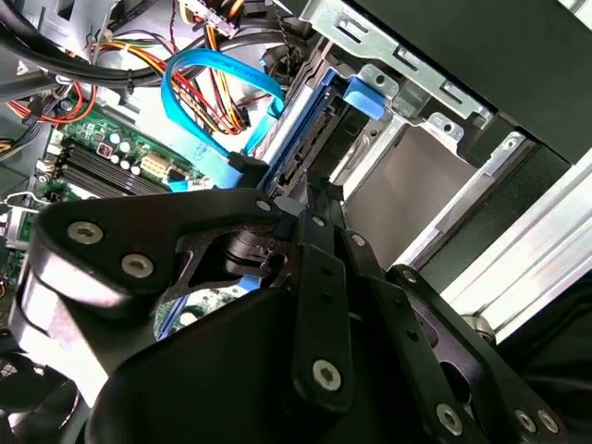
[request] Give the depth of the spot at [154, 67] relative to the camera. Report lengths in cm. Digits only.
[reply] 22.8
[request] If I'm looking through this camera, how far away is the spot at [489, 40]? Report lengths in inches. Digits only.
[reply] 4.9
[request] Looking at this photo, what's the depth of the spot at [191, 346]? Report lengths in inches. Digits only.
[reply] 2.6
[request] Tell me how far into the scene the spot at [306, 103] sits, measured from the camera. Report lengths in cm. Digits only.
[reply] 15.9
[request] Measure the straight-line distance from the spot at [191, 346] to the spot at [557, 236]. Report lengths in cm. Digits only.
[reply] 41.2
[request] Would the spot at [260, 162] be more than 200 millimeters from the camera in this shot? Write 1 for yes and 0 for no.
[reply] 0
